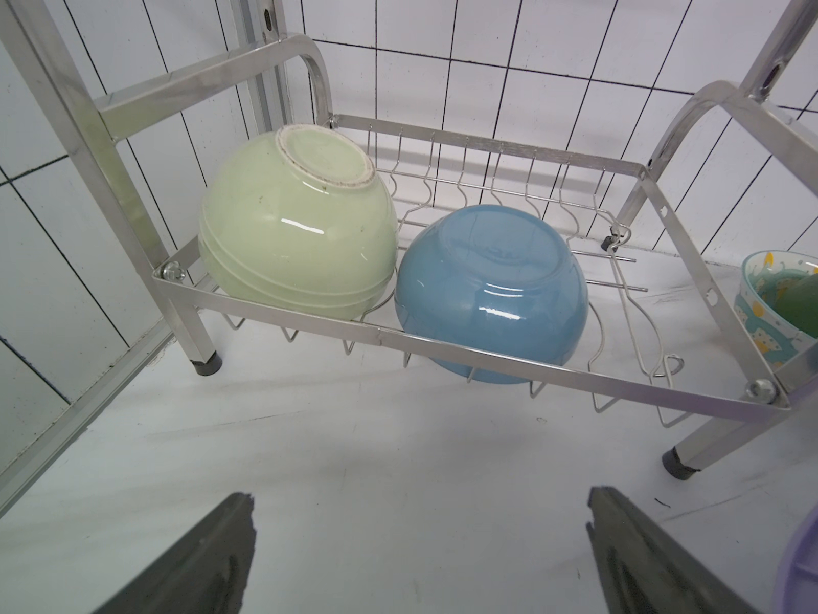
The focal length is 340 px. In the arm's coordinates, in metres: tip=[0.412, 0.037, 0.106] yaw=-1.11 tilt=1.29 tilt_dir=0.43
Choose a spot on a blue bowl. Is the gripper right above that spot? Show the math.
Blue bowl: pixel (490, 282)
Where the gripper would land: (392, 582)
Offset right in the image ≈ 0.037 m
Offset up in the image ≈ 0.091 m
Image right, in the arm's axes = (cos(yaw), sin(yaw)) = (cos(-1.11), sin(-1.11)) = (0.445, -0.896)
Image up, in the arm's axes = (-sin(yaw), cos(yaw)) = (0.896, 0.445)
Move = offset right × image right + offset up × image up = 0.037 × (0.445, -0.896) + 0.091 × (0.896, 0.445) = (0.098, 0.007) m
New position = tip + move = (0.412, 0.037) + (0.098, 0.007) = (0.510, 0.044) m
Distance to move = √(0.098² + 0.007²) = 0.098 m
Lined up (within 0.02 m)? 0.098 ≥ 0.02, so no
